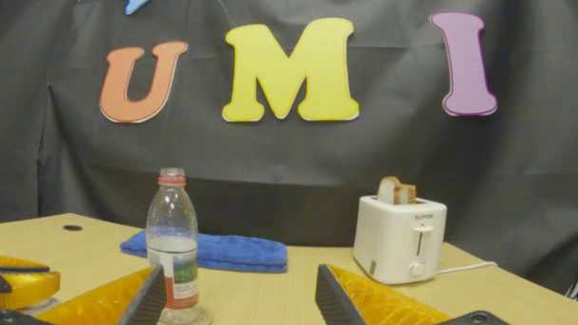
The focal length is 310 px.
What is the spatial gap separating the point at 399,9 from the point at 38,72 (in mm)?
1346

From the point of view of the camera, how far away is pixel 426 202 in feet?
1.775

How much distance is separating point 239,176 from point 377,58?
489 millimetres

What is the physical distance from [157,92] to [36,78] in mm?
628

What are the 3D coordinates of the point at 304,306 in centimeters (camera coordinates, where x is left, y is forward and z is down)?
(-3.2, 42.7, 25.4)

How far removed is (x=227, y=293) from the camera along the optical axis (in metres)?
0.461

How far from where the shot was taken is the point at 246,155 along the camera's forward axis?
773 mm

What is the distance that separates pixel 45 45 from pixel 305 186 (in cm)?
124.2

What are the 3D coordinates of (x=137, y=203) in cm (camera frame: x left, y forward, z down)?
(45.0, 83.5, 14.9)

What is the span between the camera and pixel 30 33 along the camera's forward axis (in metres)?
0.822

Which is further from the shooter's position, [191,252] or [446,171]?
[446,171]

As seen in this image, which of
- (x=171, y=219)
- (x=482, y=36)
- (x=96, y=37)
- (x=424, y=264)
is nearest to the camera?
(x=171, y=219)

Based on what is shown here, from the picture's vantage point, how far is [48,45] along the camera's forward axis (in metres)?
0.911

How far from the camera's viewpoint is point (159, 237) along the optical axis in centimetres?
31.6

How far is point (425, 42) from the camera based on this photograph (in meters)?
0.651

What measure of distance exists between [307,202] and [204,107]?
40.8cm

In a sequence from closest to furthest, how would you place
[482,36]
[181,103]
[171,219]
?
[171,219] → [482,36] → [181,103]

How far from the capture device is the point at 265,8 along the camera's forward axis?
31.40 inches

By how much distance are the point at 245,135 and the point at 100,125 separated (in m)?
0.526

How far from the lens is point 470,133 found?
625 mm

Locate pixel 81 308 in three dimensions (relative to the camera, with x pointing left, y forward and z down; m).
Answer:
(0.077, 0.085, 0.068)

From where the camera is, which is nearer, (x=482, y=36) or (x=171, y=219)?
(x=171, y=219)
